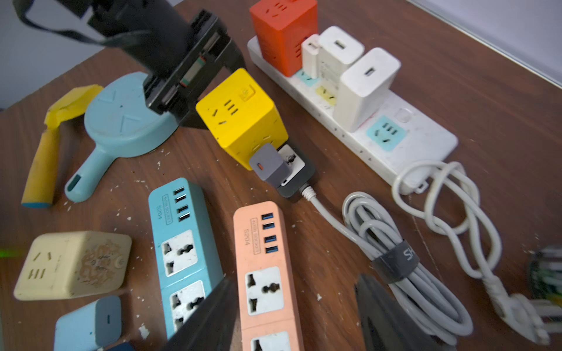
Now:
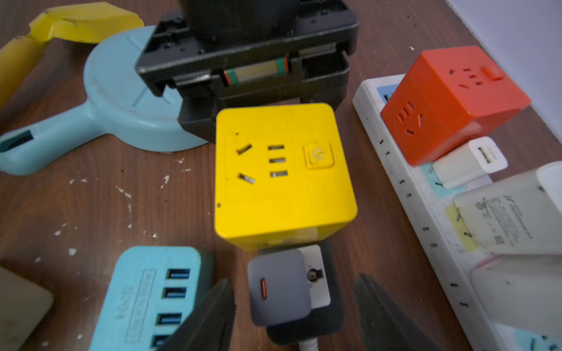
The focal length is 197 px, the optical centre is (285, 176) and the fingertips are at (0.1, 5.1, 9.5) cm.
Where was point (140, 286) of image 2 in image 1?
[163, 203]
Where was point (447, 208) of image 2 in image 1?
[317, 89]
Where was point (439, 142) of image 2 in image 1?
[284, 53]
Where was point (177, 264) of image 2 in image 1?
[176, 187]
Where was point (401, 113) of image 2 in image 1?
[265, 49]
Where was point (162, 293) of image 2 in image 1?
[174, 201]
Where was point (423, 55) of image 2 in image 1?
[250, 10]
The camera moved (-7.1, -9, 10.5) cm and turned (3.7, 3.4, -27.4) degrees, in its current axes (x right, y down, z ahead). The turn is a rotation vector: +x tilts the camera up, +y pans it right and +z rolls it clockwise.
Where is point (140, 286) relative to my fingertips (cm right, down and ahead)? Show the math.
Same point in image 1: (163, 203)
Lens distortion: small
Corrected for the turn = (163, 203) rotated by (-3.7, -3.4, 27.4) degrees = (145, 152)
Disparity in y = 152 − 286 = -134 px
Pixels from centre = 152 − 176 = -24 px
Depth = (focal length × move down − pixels from centre × move ahead) ÷ disparity = (197 × (-9) − (-24) × 10.5) ÷ (-134) = (-1773 − (-252)) ÷ (-134) = -1521 ÷ (-134) = 11.4 cm
Right of the camera ≈ -8.4 cm
Down from the camera ≈ 6.0 cm
From the fingertips = (right, down, depth) − fingertips = (-8.4, 6.0, 11.4) − (0.1, 5.1, 9.5) = (-8.5, 0.9, 1.9) cm
Between the fingers? no
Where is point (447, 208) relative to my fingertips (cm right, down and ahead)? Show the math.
Same point in image 1: (317, 89)
Lens distortion: small
Corrected for the turn = (317, 89) rotated by (-3.7, -3.4, 27.4) degrees = (337, 125)
Disparity in x = 337 − 447 = -110 px
Pixels from centre = 337 − 285 = 52 px
Depth = (focal length × move right − pixels from centre × move ahead) ÷ disparity = (197 × (-7.1) − 52 × 10.5) ÷ (-110) = (-1398.7 − 546) ÷ (-110) = -1944.7 ÷ (-110) = 17.7 cm
Right of the camera ≈ 14.6 cm
Down from the camera ≈ 2.7 cm
From the fingertips = (right, down, depth) − fingertips = (14.6, 2.7, 17.7) − (0.1, 5.1, 9.5) = (14.5, -2.4, 8.2) cm
Between the fingers? no
